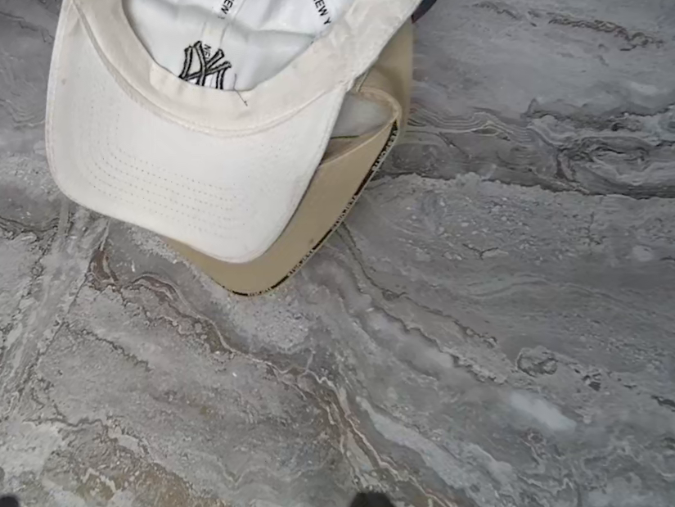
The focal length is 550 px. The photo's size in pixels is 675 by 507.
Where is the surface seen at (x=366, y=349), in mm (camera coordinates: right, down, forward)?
(13, 56, 369)

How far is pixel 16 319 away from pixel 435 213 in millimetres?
306

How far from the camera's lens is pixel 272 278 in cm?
36.7

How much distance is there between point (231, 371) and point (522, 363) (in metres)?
0.176

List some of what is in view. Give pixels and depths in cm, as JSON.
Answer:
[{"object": "tan cap", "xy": [348, 187], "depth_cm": 31.5}]

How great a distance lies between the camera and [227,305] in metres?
0.373

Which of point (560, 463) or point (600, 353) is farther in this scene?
point (600, 353)

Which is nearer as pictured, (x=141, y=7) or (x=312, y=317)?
(x=141, y=7)

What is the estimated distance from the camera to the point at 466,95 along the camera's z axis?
1.439ft

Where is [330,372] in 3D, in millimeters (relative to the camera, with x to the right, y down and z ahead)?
(-9, 69, 362)

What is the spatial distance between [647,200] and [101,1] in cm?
36.3

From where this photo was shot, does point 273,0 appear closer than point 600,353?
Yes

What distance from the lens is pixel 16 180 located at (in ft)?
1.306

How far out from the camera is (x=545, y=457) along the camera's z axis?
35.5cm

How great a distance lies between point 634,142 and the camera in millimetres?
428

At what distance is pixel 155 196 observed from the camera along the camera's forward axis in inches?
13.96

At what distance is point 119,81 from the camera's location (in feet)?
1.038

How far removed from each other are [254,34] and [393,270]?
17.0 centimetres
